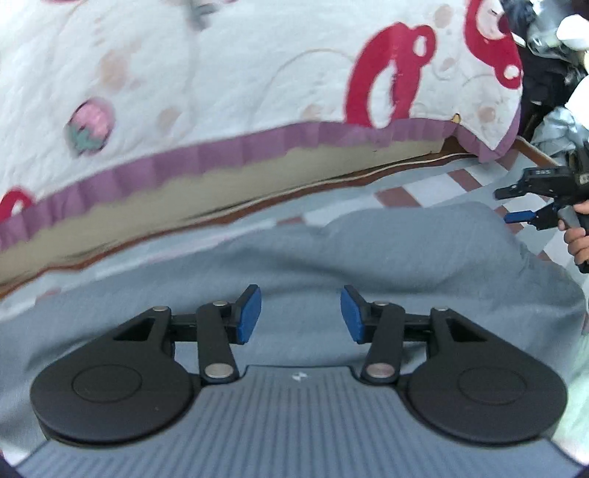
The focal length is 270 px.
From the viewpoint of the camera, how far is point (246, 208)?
0.421 meters

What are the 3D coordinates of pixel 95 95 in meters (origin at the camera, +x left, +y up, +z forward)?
(0.216, 0.147, 0.206)

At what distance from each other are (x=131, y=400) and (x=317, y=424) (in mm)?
41

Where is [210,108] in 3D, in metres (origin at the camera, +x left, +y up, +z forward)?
(0.102, 0.145, 0.285)

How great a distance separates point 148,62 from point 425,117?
453 millimetres

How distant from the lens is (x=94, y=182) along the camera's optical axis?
270 millimetres

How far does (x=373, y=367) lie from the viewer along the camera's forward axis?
2.43 inches

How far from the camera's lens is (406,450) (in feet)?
0.117

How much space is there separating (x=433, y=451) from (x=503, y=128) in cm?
61.0

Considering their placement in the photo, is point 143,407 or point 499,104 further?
point 499,104

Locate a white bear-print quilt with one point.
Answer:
(221, 81)

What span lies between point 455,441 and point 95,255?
0.459 meters

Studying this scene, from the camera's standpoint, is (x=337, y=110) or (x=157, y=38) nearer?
(x=157, y=38)

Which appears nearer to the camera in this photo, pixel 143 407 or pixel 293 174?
pixel 143 407

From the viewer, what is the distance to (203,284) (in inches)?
12.02

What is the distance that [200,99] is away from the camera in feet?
0.896

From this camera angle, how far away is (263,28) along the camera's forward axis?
0.791 ft

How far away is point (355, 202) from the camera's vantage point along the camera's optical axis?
462mm

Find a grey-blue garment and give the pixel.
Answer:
[368,254]
